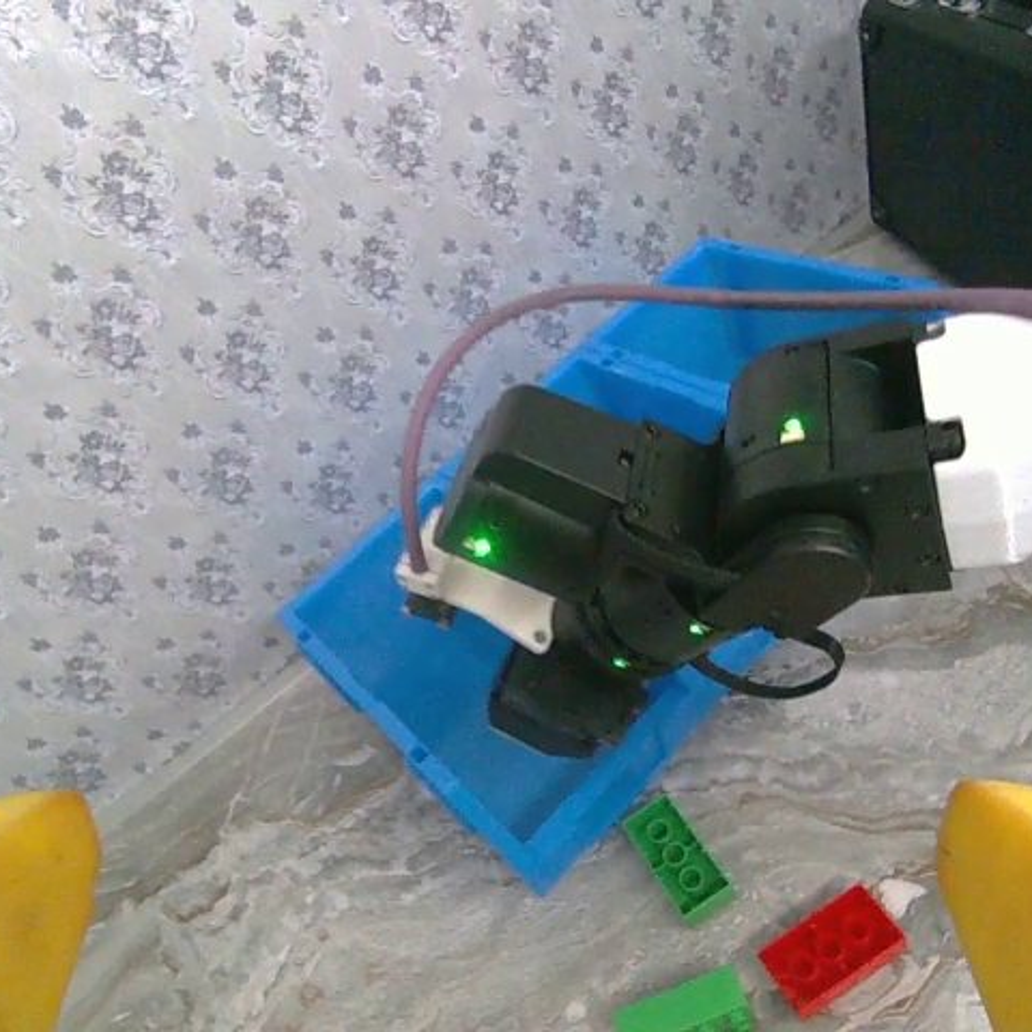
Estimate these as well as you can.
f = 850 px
Does the green lego at x=684, y=865 surpass 7cm in width?
Answer: nope
What's the distance to the red lego at x=850, y=936 from the camera position? Use a full sentence.
Answer: The estimated depth of the red lego at x=850, y=936 from the camera is 41.0cm.
What is the longest dimension of the green lego at x=684, y=865? Use a full sentence.
Answer: End to end, the green lego at x=684, y=865 spans about 6.6cm.
Give me the longest visible dimension of the red lego at x=850, y=936. Use a full sentence.
Answer: Lengthwise, the red lego at x=850, y=936 comes in at around 6.4cm.
Please estimate how far the bright blue rectangular plastic bin at x=658, y=364 lies from the black case at x=1022, y=170. Use a full sentence.
Answer: The segment joining the bright blue rectangular plastic bin at x=658, y=364 and the black case at x=1022, y=170 has a length of 26.7cm.
